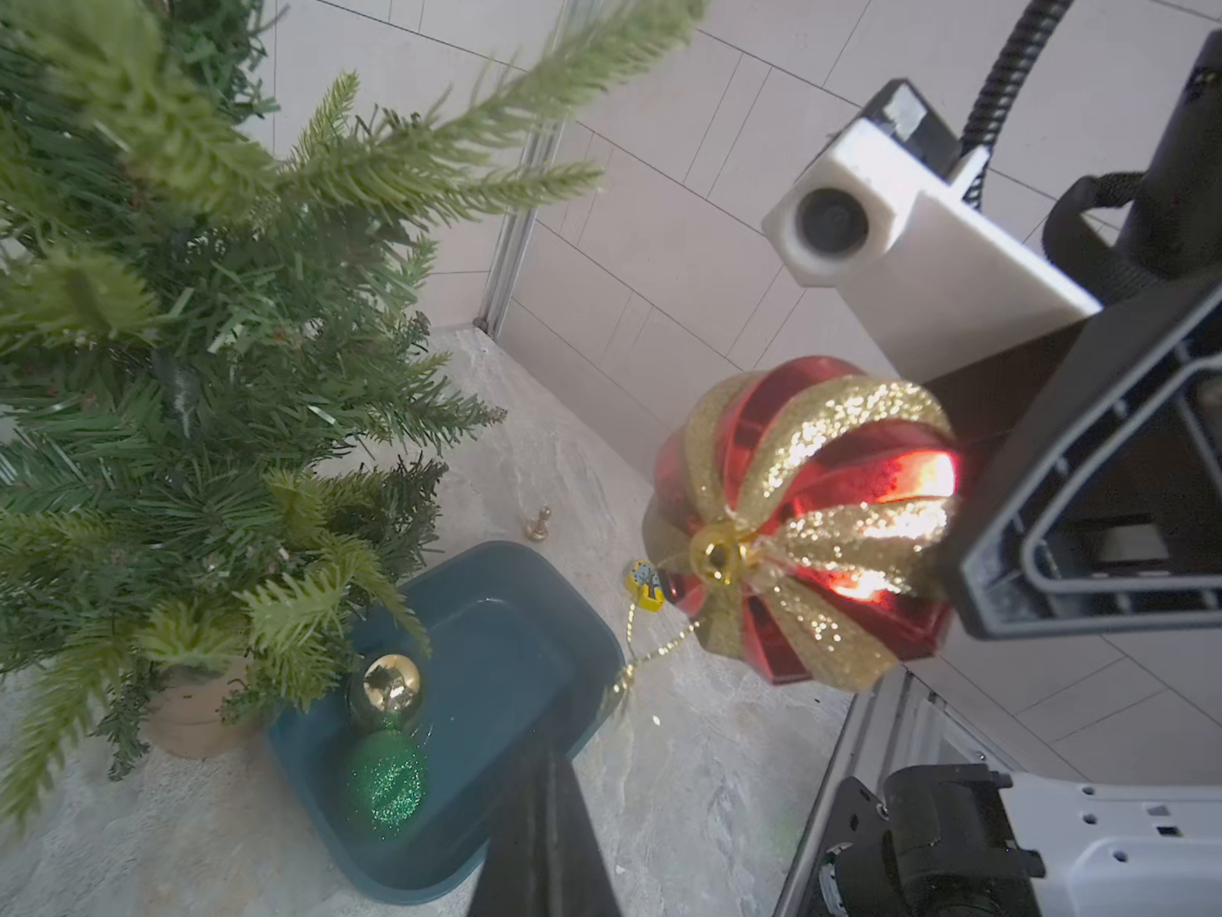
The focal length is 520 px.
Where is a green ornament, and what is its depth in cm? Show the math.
Pixel: (387, 787)
Opposite edges: (350, 763), (422, 801)
Size in the image = √((422 - 350)² + (801 - 763)²) = 81 px
Physical size ≈ 4.9 cm
Depth = focal length × physical size / size in the image = 520 × 4.9 / 81 = 31.5 cm
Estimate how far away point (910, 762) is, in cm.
52.1
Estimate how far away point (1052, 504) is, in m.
0.097
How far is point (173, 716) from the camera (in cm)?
29.1
